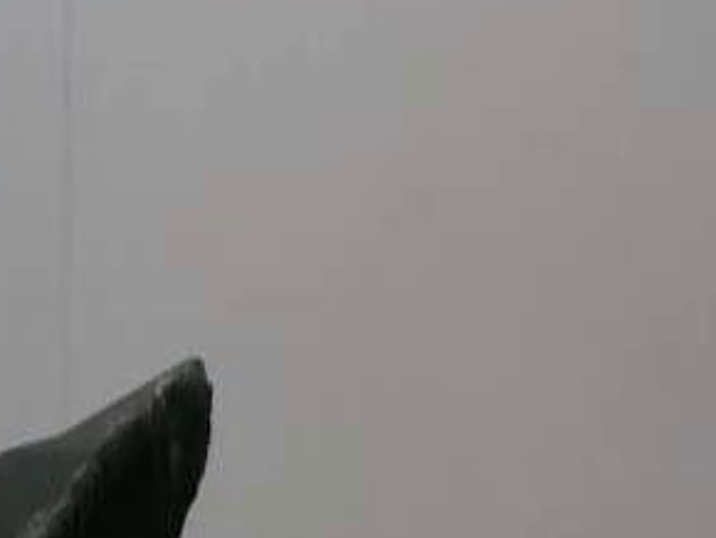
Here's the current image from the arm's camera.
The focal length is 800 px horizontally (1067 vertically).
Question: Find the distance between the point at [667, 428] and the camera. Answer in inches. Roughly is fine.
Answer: 22 inches, roughly.

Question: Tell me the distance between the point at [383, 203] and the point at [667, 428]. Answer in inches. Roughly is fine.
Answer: About 10 inches.

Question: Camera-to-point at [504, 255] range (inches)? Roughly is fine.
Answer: Somewhere near 23 inches.

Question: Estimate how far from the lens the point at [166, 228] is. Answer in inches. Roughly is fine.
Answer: Somewhere near 26 inches.

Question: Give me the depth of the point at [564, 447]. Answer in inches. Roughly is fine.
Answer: Roughly 23 inches.

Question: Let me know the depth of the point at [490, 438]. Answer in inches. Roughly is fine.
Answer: The depth is 23 inches.

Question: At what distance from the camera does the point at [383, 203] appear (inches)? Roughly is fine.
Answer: Roughly 24 inches from the viewpoint.

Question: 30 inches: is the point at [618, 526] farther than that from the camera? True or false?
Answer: False

